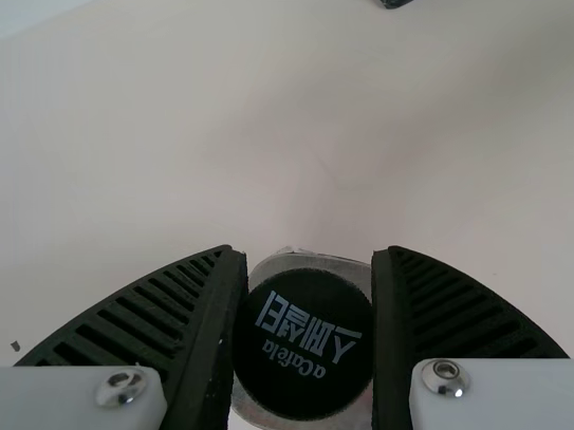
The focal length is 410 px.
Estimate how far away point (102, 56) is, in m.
0.32
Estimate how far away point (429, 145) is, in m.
0.31
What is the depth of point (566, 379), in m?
0.07
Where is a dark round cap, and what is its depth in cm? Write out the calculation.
Location: (303, 324)
Endpoints: (302, 268), (302, 419)
Apparent span = 419 - 268 = 151 px
Actual span ≈ 3.8 cm
Distance from the camera = focal length × actual span / apparent span = 410 × 3.8 / 151 = 10.3 cm
